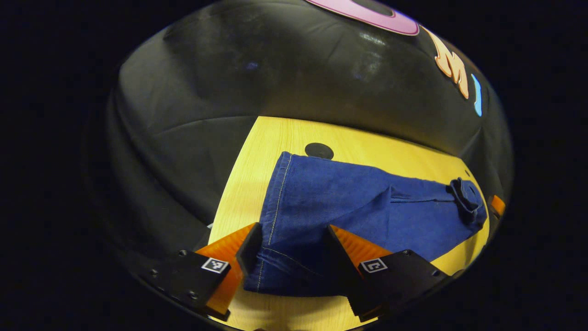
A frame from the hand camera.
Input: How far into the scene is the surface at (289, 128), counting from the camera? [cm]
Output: 32.5 centimetres.
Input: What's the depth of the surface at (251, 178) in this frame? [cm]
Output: 19.5 centimetres.
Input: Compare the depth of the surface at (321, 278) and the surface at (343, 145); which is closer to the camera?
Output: The surface at (321, 278).
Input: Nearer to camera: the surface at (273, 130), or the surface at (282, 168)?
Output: The surface at (282, 168).
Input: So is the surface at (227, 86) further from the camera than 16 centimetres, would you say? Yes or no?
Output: Yes.
